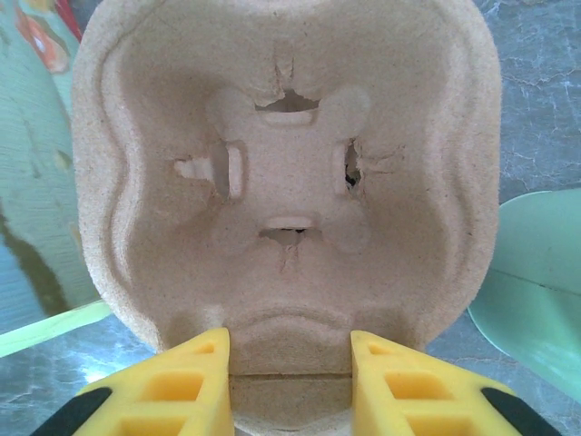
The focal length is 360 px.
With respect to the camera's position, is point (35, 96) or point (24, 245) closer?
point (24, 245)

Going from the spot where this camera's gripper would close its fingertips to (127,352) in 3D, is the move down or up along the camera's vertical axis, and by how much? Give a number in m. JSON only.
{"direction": "down", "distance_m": 0.053}

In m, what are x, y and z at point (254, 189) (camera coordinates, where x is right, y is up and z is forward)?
(-0.014, 0.009, 0.124)

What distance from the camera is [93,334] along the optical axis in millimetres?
228

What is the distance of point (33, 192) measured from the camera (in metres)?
0.121

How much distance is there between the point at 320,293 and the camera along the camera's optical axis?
0.317ft

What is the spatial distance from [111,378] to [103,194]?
4.2 centimetres

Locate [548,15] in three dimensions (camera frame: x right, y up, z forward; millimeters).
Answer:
(157, 123, 217)

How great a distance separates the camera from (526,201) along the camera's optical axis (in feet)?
0.659

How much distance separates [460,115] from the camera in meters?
0.085

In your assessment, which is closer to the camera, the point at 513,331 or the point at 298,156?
the point at 298,156

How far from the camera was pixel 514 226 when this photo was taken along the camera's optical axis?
0.605 feet

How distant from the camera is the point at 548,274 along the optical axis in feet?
0.458

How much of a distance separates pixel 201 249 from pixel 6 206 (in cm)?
6.1

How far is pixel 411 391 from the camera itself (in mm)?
72

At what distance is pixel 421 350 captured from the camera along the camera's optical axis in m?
0.089

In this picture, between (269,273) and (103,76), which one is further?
(269,273)

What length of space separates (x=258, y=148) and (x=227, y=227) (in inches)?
1.15

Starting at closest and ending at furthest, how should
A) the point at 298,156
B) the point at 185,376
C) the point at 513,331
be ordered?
the point at 185,376, the point at 298,156, the point at 513,331

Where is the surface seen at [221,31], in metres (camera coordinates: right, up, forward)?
(-0.019, 0.047, 0.091)

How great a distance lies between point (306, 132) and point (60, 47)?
159 mm

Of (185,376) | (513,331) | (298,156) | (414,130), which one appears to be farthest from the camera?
(513,331)

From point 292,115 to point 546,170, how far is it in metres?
0.181

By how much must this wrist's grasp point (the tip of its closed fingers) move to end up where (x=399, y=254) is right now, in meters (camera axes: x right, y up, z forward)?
(0.030, 0.024, 0.010)

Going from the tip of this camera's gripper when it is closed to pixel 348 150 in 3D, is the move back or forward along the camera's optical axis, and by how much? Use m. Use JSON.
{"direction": "forward", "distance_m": 0.032}

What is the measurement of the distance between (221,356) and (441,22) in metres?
0.091

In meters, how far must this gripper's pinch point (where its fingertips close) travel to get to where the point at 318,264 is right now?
0.026
